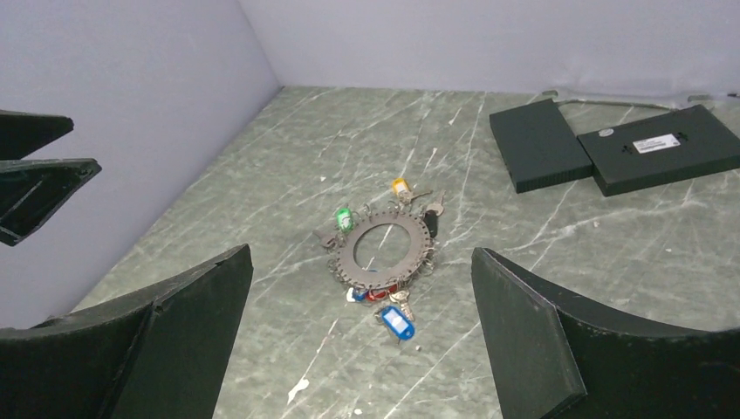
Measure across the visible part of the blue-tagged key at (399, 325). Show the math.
Actual span ≈ 4.8 cm
Edges: (384, 308), (410, 337)
Apparent span = √((410 − 384)² + (337 − 308)²) = 39 px
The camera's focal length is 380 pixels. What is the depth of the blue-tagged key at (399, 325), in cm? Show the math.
Distance from the camera = focal length × actual span ÷ apparent span = 380 × 4.8 ÷ 39 = 46.8 cm
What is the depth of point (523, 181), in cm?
51.3
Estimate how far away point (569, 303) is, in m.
0.087
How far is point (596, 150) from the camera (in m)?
0.506
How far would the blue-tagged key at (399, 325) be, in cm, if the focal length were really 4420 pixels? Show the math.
Distance from the camera = focal length × actual span ÷ apparent span = 4420 × 4.8 ÷ 39 = 544.0 cm
